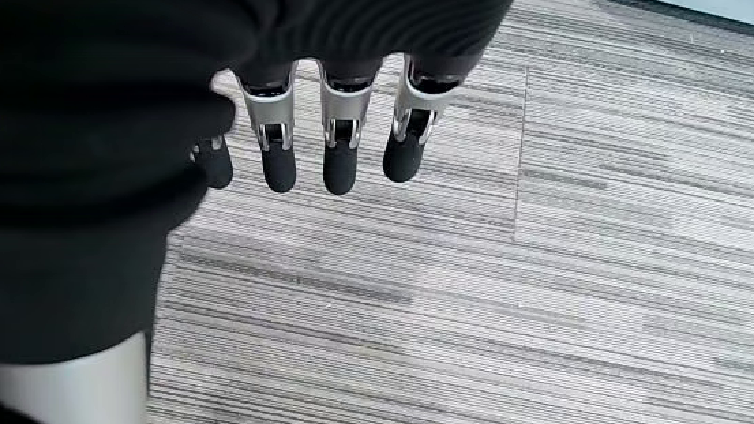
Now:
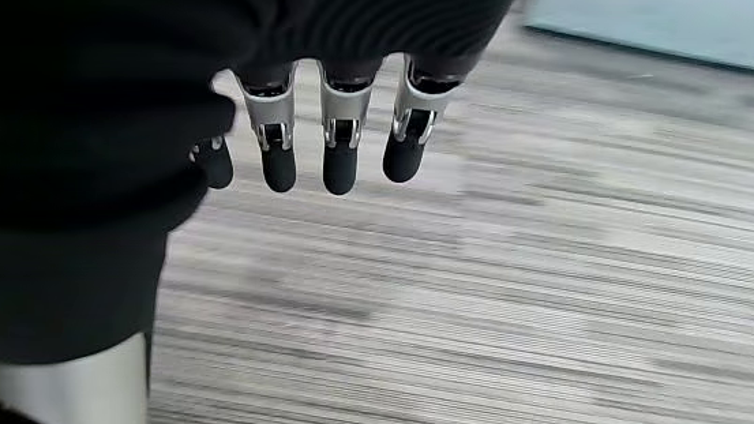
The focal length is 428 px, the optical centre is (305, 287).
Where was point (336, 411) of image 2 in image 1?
[371, 399]
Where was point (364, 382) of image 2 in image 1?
[402, 370]
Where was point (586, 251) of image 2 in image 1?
[649, 239]
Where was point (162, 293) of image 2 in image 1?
[192, 271]
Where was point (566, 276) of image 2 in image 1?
[625, 265]
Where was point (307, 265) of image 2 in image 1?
[345, 244]
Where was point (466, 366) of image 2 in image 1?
[512, 358]
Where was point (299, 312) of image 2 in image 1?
[335, 294]
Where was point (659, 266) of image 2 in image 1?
[726, 259]
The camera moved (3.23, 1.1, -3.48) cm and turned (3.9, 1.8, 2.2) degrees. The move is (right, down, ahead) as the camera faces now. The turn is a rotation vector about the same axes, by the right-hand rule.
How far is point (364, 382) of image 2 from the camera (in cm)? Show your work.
Match in image 1: (402, 370)
Lens distortion: small
Corrected for the turn = (402, 370) rotated by (-3.9, -1.8, -2.2) degrees = (393, 396)
Disparity in x = 393 - 364 = 29 px
Pixels from centre = 393 - 305 = 88 px
Depth = (focal length × move right - pixels from centre × move ahead) / disparity = (428 × 3.23 - 88 × (-3.48)) / 29 = (1382.44 - (-306.24)) / 29 = 1688.68 / 29 = 58.2 cm
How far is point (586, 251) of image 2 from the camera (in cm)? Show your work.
Match in image 1: (649, 239)
Lens distortion: small
Corrected for the turn = (649, 239) rotated by (-3.9, -1.8, -2.2) degrees = (624, 257)
Disparity in x = 624 - 586 = 38 px
Pixels from centre = 624 - 305 = 319 px
Depth = (focal length × move right - pixels from centre × move ahead) / disparity = (428 × 3.23 - 319 × (-3.48)) / 38 = (1382.44 - (-1110.12)) / 38 = 2492.56 / 38 = 65.6 cm
